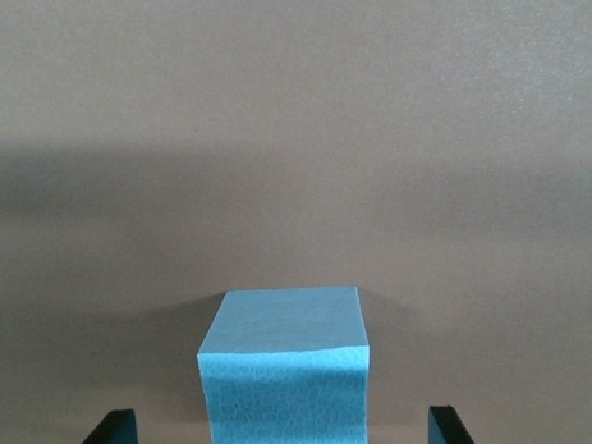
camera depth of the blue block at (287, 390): 16cm
